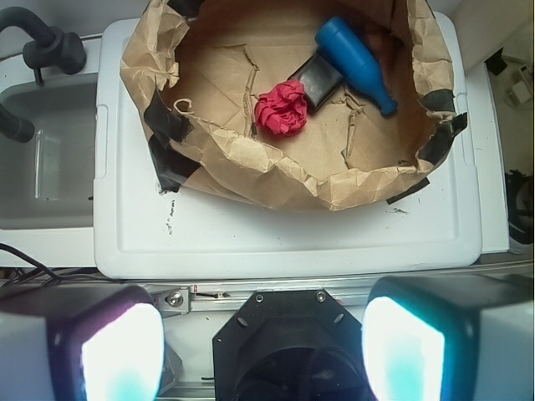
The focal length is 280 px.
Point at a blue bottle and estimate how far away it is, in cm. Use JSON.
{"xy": [337, 41], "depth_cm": 26.1}
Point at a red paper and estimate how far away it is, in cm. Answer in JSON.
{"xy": [281, 108], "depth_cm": 26.4}
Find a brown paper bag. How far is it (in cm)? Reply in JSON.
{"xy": [196, 71], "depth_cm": 29.5}
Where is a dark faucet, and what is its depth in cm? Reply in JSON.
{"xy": [56, 48], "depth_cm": 26.6}
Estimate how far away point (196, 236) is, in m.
0.28
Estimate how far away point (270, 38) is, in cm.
29.5
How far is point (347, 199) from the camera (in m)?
0.19
